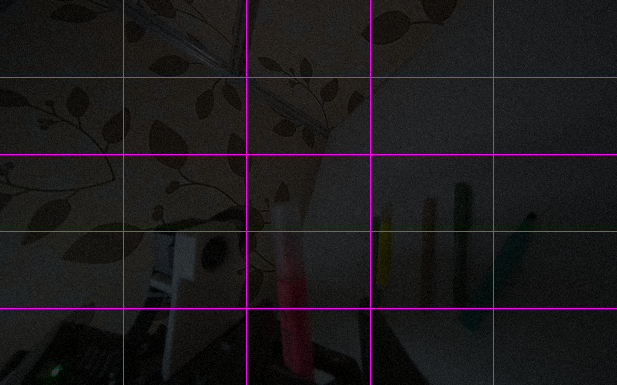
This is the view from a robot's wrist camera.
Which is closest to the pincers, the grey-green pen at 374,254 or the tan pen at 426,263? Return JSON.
{"estimate": "tan pen"}
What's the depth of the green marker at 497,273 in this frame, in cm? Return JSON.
{"estimate_cm": 20.7}
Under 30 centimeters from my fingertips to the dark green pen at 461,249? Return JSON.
{"estimate": true}
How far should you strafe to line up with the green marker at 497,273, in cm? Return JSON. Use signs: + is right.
{"right_cm": 17.5}
